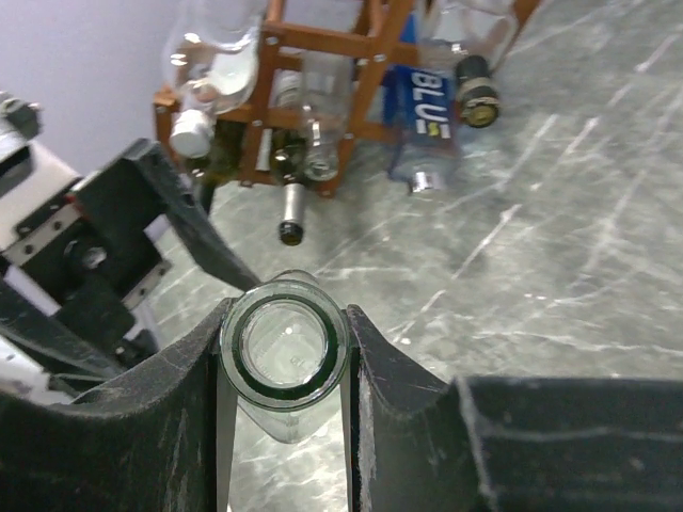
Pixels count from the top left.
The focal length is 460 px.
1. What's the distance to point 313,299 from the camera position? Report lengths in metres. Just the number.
0.113
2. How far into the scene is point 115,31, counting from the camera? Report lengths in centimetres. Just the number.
65.4
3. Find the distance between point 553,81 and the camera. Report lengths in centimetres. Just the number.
51.9
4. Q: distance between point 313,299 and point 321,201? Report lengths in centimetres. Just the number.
52.5
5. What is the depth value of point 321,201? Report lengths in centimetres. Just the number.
63.1
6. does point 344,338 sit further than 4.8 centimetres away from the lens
yes
